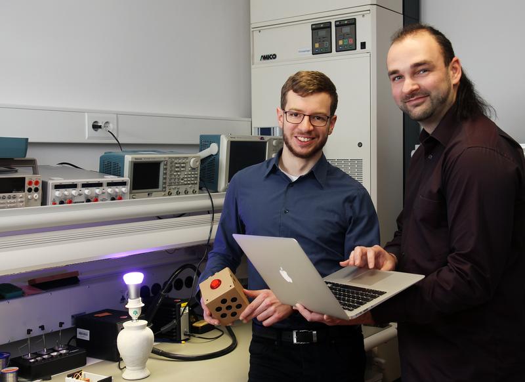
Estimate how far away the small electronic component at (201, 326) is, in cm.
225.4
